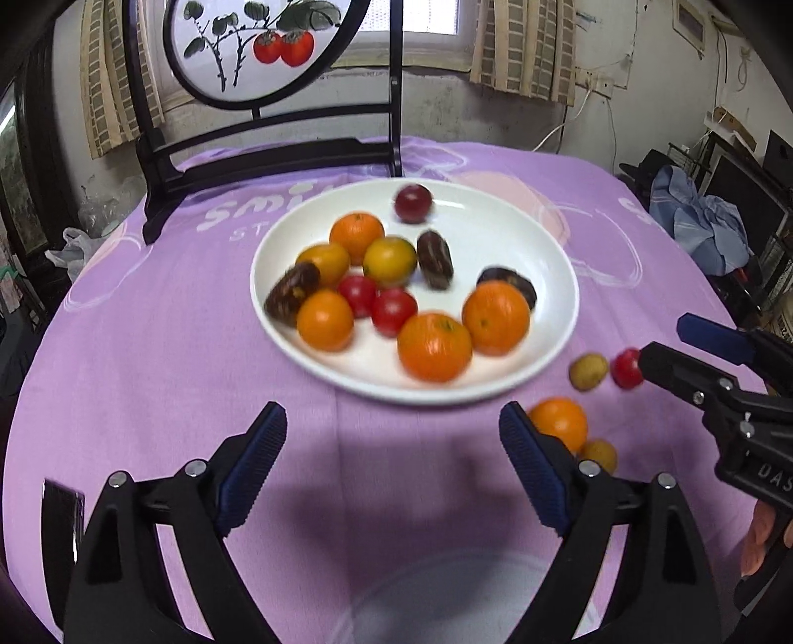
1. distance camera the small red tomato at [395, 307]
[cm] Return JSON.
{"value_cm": 19.0}
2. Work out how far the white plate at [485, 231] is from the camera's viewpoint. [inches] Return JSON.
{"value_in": 11.1}
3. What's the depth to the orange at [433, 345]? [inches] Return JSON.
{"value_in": 6.4}
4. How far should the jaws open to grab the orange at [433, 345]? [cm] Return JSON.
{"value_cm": 4.2}
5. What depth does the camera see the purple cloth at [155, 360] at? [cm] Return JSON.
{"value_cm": 19.1}
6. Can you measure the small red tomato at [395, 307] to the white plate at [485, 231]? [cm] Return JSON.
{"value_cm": 15.2}
